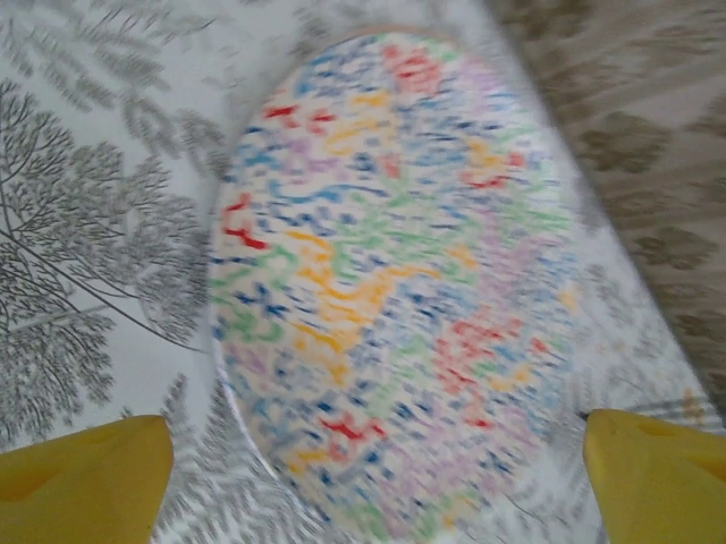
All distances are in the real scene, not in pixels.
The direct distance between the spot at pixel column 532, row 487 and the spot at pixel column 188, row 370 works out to 0.260 m.
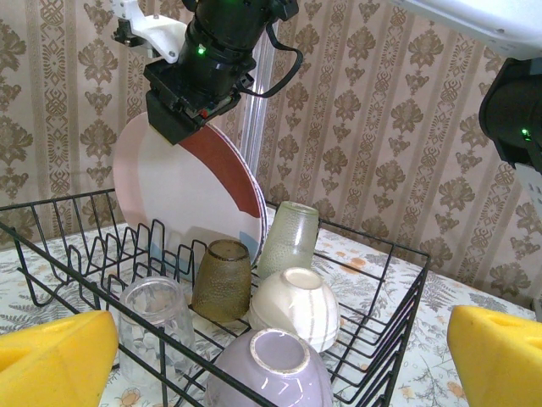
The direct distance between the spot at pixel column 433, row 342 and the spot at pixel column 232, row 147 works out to 0.384 m.
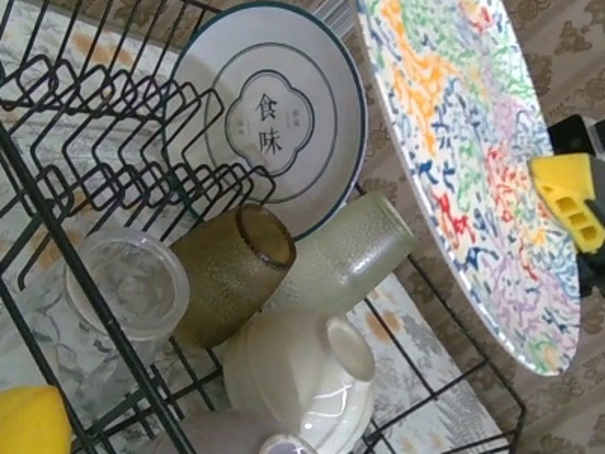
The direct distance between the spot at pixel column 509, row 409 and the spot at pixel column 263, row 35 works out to 0.582 m.
